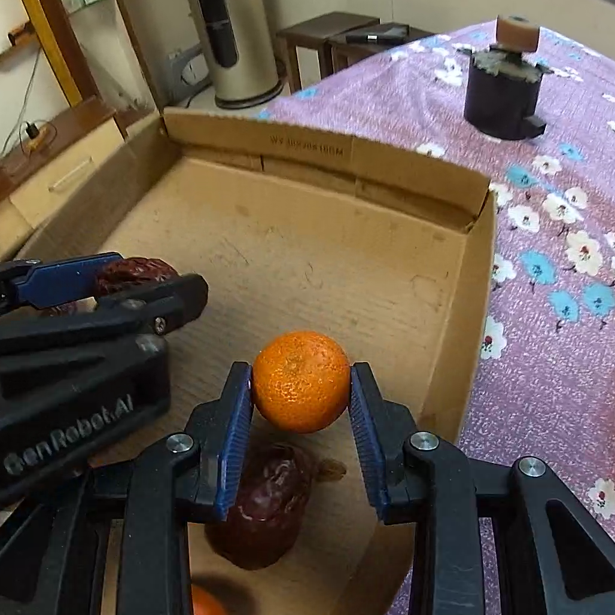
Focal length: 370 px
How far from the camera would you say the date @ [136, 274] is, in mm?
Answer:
138 mm.
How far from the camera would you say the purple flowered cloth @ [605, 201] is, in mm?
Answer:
175 mm.
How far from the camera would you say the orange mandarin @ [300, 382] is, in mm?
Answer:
105 mm.
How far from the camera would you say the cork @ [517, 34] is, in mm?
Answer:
179 mm.
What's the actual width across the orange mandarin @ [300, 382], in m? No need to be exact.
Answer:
0.03 m.
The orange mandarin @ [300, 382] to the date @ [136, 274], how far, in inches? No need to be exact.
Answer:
3 in.
